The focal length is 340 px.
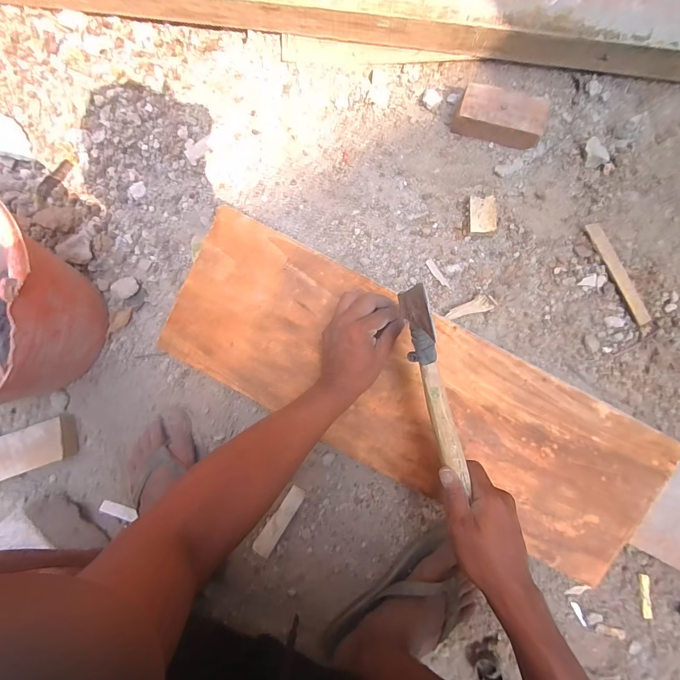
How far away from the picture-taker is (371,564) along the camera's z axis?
0.492 meters

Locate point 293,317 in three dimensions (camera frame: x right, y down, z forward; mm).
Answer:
(-65, -31, 477)

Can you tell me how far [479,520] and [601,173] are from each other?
53.2cm

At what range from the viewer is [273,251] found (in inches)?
18.60

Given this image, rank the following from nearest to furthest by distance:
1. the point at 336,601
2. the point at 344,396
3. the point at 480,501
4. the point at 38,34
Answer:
the point at 480,501 → the point at 344,396 → the point at 336,601 → the point at 38,34

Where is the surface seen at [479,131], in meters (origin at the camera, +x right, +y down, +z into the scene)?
(0.208, -0.313, 0.510)

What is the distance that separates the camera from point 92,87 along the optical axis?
0.532 metres

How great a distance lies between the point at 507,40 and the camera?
478 mm

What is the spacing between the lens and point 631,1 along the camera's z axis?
0.503m

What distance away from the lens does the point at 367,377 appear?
422mm

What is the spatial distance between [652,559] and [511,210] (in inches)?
21.03

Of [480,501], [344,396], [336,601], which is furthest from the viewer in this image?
[336,601]

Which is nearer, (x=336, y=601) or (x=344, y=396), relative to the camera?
(x=344, y=396)

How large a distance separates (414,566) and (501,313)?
1.266ft

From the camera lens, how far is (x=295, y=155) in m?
0.534

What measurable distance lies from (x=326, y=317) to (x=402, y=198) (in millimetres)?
225

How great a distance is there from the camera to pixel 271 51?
53.5cm

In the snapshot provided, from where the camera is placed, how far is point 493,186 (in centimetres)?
52.3

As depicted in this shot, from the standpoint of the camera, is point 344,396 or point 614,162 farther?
point 614,162

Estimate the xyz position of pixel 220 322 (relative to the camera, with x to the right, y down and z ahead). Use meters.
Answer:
(-0.171, -0.025, 0.487)

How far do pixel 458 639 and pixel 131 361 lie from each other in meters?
0.629

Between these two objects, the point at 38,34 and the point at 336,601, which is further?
the point at 38,34

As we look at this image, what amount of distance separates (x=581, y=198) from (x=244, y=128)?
1.749ft
